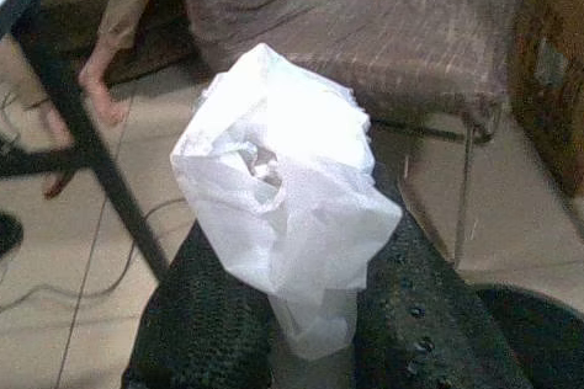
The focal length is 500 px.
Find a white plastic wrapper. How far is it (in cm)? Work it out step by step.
Pixel: (274, 160)
Opposite edges: (229, 71), (355, 300)
Apparent size = √((355 − 229)² + (300 − 71)²) = 261 px
Actual size ≈ 3.6 cm
Distance from the camera = focal length × actual size / apparent size = 500 × 3.6 / 261 = 6.9 cm
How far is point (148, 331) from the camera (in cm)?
6.1
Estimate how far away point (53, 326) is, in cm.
92.8
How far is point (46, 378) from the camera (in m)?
0.860
